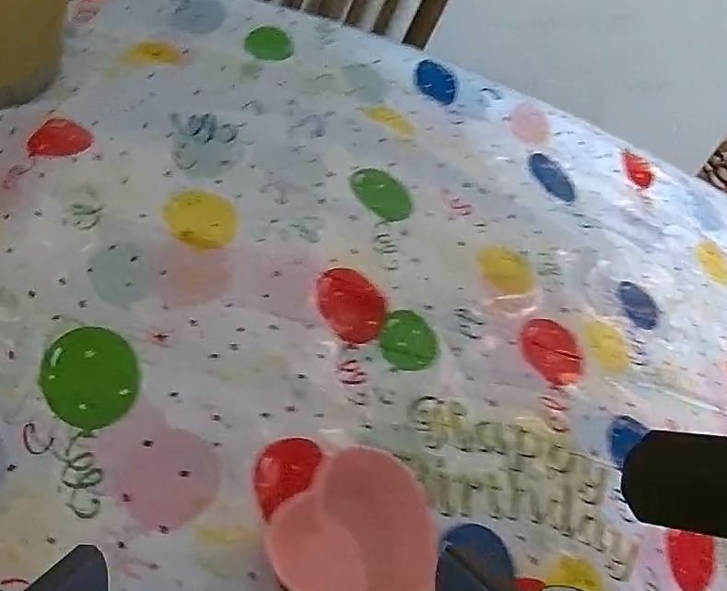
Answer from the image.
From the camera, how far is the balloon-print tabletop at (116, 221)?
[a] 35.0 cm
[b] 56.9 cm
a
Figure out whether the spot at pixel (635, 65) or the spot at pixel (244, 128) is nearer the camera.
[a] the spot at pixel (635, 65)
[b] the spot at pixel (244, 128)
b
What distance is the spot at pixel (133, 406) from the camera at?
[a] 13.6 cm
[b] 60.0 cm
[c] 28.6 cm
c
